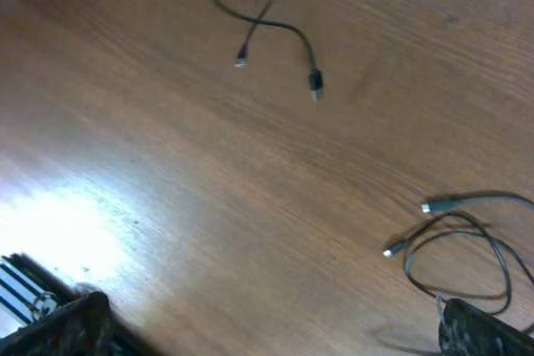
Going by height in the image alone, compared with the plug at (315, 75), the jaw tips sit lower.
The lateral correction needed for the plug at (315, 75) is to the right.
